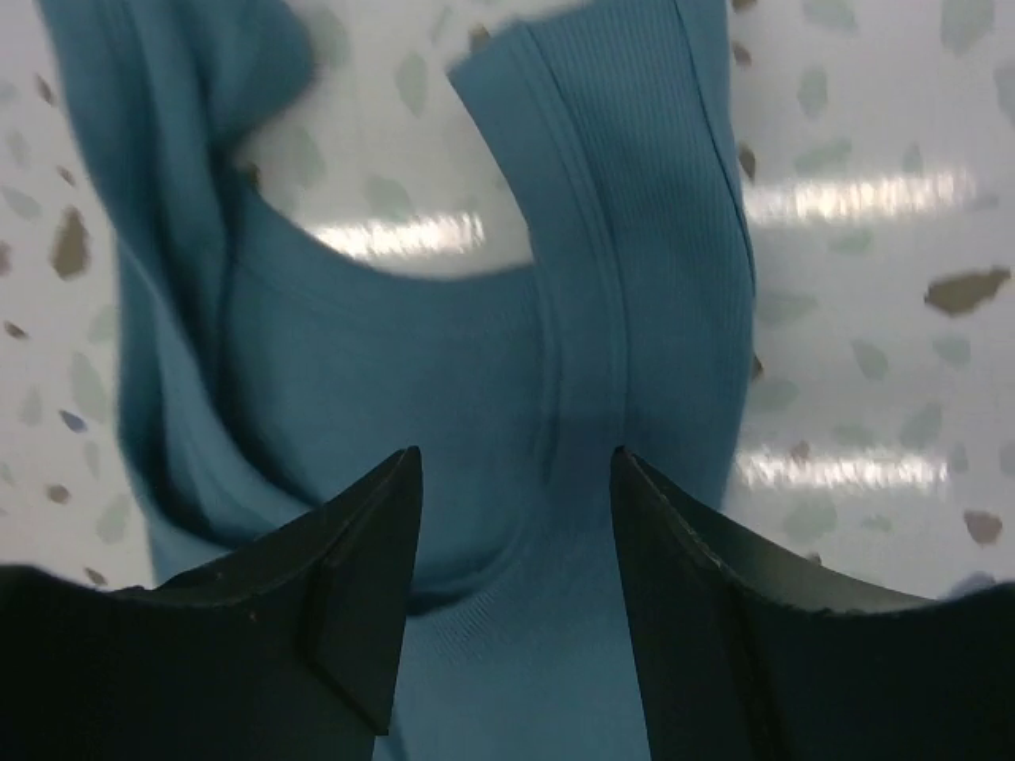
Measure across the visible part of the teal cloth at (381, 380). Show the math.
Real size ≈ 19.2 cm
Opposite edges: (119, 380), (747, 380)
Size in the image = 747 - 119 = 628 px
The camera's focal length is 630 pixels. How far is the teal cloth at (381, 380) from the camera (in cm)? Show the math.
Depth = focal length × real size / size in the image = 630 × 19.2 / 628 = 19.3 cm
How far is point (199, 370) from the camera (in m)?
0.194
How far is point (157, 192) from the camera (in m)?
0.179
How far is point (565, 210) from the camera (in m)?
0.167
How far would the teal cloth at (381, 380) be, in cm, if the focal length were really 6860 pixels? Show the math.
Depth = focal length × real size / size in the image = 6860 × 19.2 / 628 = 209.7 cm
